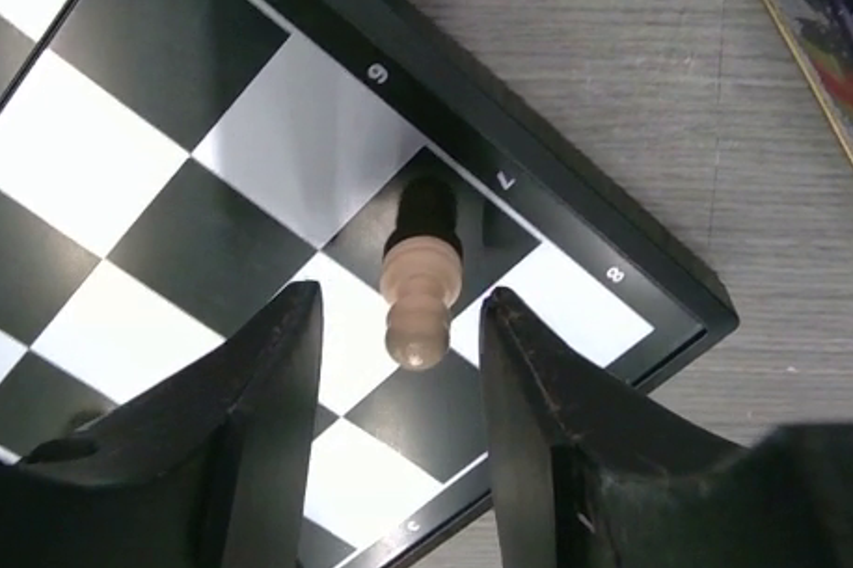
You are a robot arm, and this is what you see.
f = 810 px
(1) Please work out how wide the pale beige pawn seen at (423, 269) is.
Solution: roughly 1.2 centimeters
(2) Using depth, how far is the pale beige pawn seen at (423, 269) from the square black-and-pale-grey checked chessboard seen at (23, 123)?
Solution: roughly 8.0 centimeters
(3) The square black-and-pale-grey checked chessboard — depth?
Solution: roughly 15.0 centimeters
